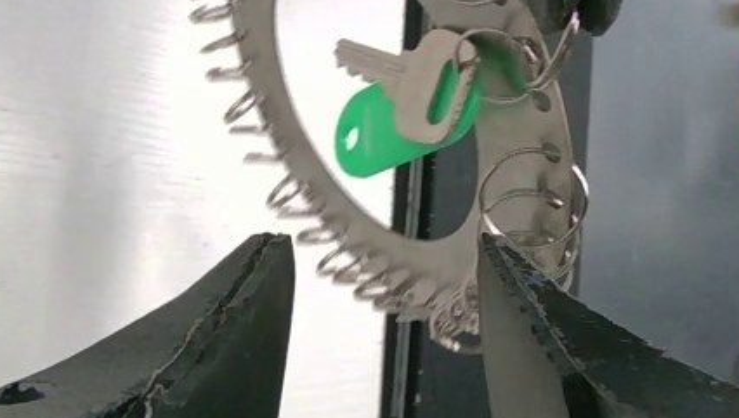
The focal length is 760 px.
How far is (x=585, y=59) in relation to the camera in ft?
1.628

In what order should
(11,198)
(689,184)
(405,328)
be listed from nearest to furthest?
(11,198) → (405,328) → (689,184)

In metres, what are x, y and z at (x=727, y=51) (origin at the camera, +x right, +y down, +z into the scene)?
(0.292, -0.128, 0.595)

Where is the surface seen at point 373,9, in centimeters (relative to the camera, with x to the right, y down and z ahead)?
(0.3, -10.7, 40.0)

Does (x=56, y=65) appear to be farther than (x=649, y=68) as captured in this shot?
No

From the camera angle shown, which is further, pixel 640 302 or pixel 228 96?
pixel 640 302

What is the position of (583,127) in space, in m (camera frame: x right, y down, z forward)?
(0.143, -0.054, 0.496)

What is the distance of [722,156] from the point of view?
0.590 metres

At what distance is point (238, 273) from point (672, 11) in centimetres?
52.5

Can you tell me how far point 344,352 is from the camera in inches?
15.46

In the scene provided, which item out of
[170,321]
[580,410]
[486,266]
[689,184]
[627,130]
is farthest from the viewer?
[689,184]

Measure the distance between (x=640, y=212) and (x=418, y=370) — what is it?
21.7 cm

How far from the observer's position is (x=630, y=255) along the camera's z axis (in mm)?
526

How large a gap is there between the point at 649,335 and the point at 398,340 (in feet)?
0.731

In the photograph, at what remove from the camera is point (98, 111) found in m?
0.321

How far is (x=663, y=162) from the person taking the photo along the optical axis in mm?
546

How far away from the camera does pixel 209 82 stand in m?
0.348

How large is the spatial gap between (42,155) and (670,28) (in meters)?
0.448

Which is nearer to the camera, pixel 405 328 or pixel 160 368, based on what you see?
pixel 160 368

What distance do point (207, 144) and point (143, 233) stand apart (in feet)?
0.162

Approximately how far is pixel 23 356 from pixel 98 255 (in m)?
0.048

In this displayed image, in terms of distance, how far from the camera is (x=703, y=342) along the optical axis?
576mm

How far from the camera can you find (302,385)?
0.379 meters
